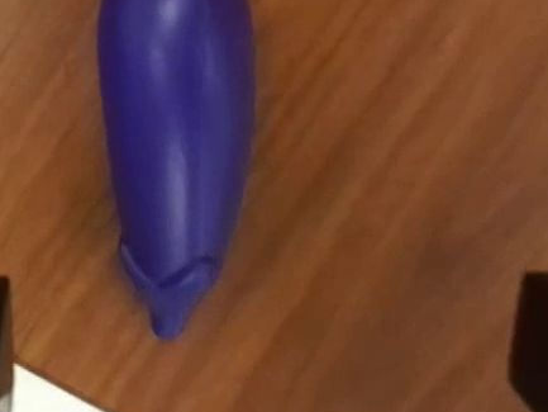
> If you stretched a string from the point at column 77, row 107 straight to the point at column 220, row 131, how long would it be?
[A] 5.5cm
[B] 3.6cm
[B] 3.6cm
> If you stretched a string from the point at column 51, row 263 straight to the point at column 372, row 22, how long would it be?
[A] 14.6cm
[B] 9.5cm
[B] 9.5cm
> If you stretched a string from the point at column 473, row 81 straight to the point at column 3, row 190, how long would it be?
[A] 11.3cm
[B] 18.9cm
[A] 11.3cm
> depth of the point at column 77, row 107
[A] 21.3cm
[B] 11.7cm
[C] 6.5cm
[A] 21.3cm
> Checking: how far is the point at column 372, row 22 from my camera right now?
[A] 40.5cm
[B] 21.9cm
[B] 21.9cm
> How far does the camera sit from the point at column 3, row 190?
[A] 6.5cm
[B] 11.9cm
[C] 21.7cm
[C] 21.7cm
> Tell me the distance from the viewpoint to the point at column 220, row 131.
[A] 11.5cm
[B] 20.3cm
[C] 6.6cm
[D] 35.6cm
[B] 20.3cm
> So how far away from us is the point at column 51, row 263 in this picture?
[A] 10.2cm
[B] 22.4cm
[B] 22.4cm
